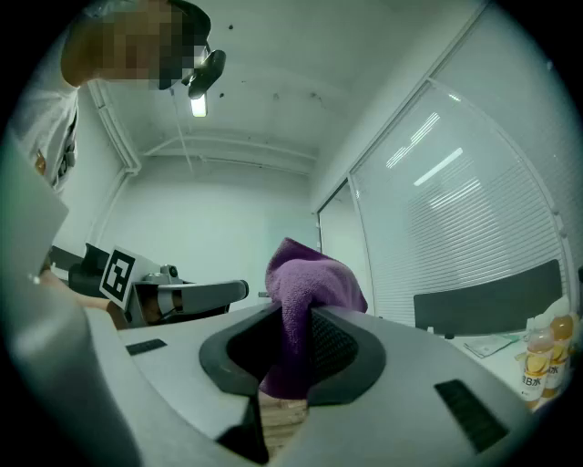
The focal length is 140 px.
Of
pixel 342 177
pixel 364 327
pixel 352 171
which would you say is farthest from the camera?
pixel 342 177

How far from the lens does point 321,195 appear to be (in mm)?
2132

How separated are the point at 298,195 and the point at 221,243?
1524 mm

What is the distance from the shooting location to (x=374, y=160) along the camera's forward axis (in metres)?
1.148

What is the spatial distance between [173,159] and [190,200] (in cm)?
125.6

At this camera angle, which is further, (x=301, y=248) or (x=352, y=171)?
(x=352, y=171)

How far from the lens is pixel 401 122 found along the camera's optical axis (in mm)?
804

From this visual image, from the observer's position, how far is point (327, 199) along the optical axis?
1989 mm

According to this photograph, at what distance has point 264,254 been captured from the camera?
1.924 meters

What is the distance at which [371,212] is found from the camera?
1171mm

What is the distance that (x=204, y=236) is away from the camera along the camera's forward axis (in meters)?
1.813

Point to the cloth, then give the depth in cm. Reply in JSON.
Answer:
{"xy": [306, 283], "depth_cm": 10.6}

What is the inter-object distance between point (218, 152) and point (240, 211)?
49.91 inches

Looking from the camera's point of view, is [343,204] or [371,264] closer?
[371,264]

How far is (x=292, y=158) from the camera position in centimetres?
256.4

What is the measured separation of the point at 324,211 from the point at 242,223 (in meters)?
1.315

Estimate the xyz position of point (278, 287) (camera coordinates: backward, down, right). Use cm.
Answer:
(-11.4, 4.7, -1.3)

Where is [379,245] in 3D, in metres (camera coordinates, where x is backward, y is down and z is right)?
(-1.039, 0.106, 0.714)
